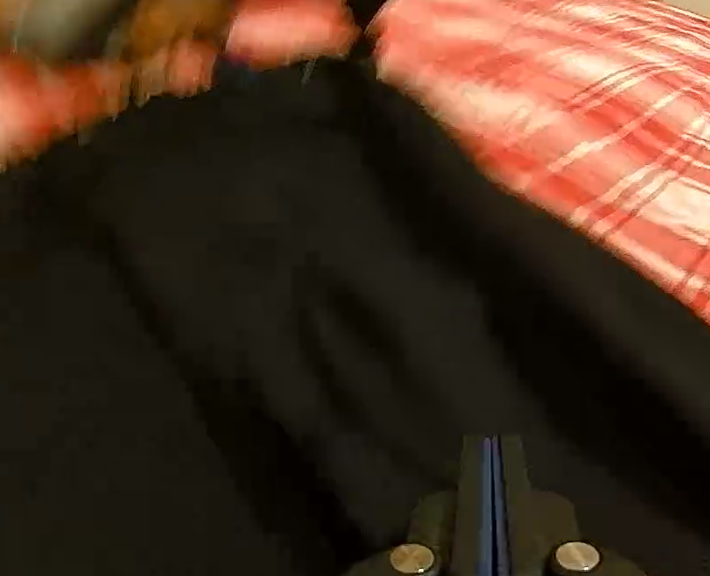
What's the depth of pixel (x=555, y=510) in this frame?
around 8.6 cm

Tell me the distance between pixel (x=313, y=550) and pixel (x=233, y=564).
around 2.2 cm

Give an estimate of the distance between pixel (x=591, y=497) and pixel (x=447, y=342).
around 7.1 cm

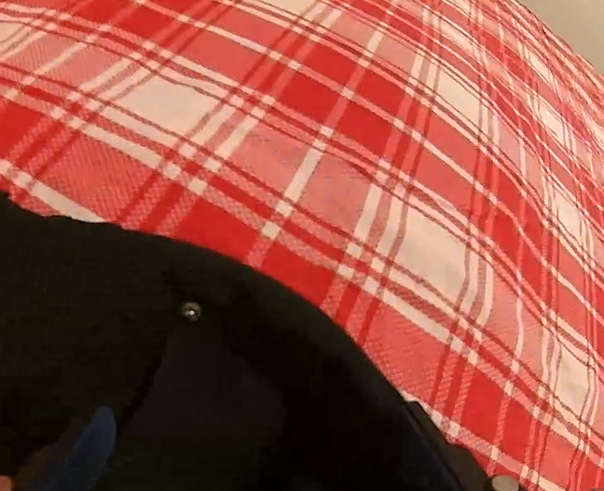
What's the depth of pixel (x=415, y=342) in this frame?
around 18.1 cm

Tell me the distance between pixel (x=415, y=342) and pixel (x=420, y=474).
around 10.4 cm

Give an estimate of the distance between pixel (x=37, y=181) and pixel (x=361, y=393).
around 16.3 cm

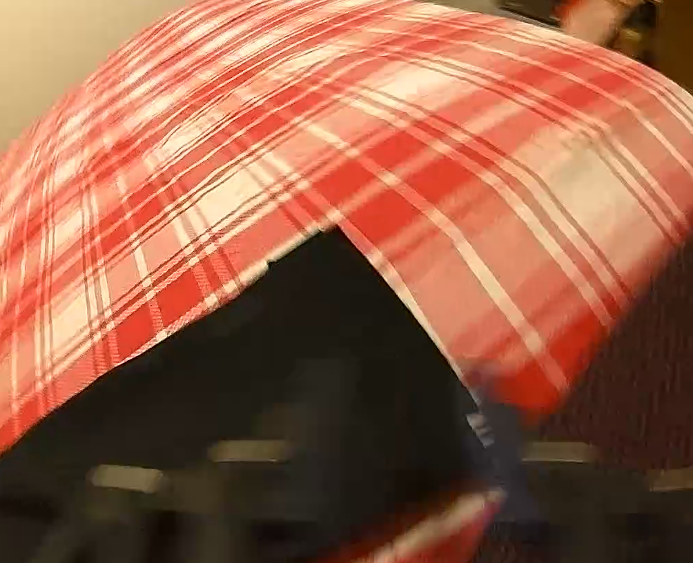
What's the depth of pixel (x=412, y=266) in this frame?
around 21.9 cm

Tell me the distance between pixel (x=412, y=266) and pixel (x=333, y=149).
around 12.8 cm

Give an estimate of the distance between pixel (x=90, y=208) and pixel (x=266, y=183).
around 26.3 cm

